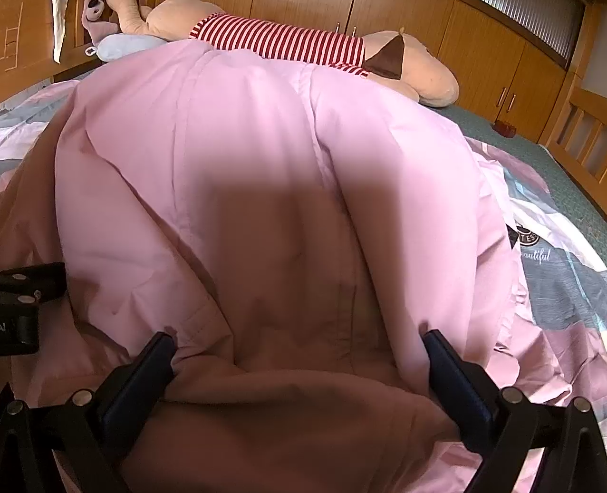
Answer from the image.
**Question:** How much larger is the depth of the surface at column 272, row 162 than that of the surface at column 308, row 408 in centimeters?
**Answer:** 3.3 centimetres

**Question:** How much larger is the depth of the surface at column 543, row 312 than that of the surface at column 394, row 288 in centimeters?
**Answer:** 12.3 centimetres

**Question:** For this photo, is the red striped shirt at column 284, row 43 or the surface at column 249, row 137 closer to the camera?
**Answer:** the surface at column 249, row 137

**Question:** What distance is the surface at column 319, row 45 from the camera at in centimeters?
**Answer:** 71.4 centimetres

**Question:** the depth at the surface at column 256, row 247 in centimeters?
**Answer:** 11.1 centimetres

**Question:** Can you estimate how far the surface at column 319, row 45 is from the red striped shirt at column 284, row 43 in centimeters?
**Answer:** 10.4 centimetres

